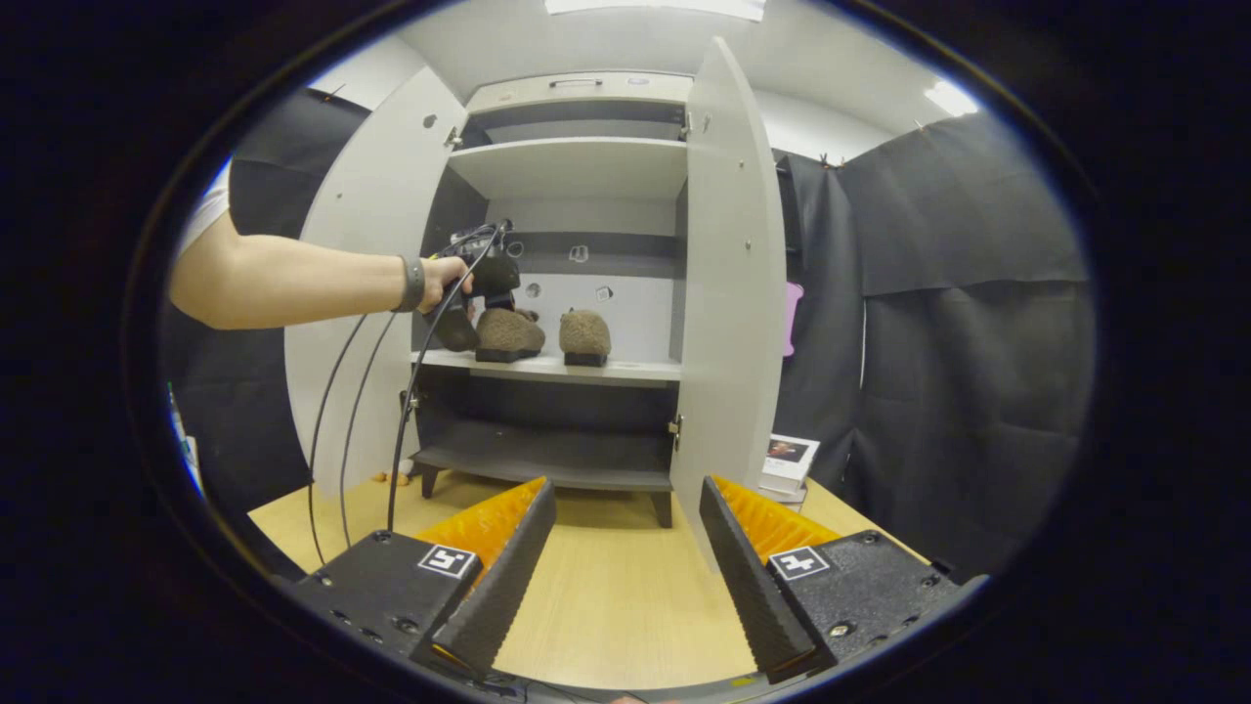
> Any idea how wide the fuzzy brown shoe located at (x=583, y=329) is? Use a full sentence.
The fuzzy brown shoe located at (x=583, y=329) is approximately 7.1 cm in width.
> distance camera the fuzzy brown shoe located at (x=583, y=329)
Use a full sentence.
The fuzzy brown shoe located at (x=583, y=329) is at a depth of 41.9 cm.
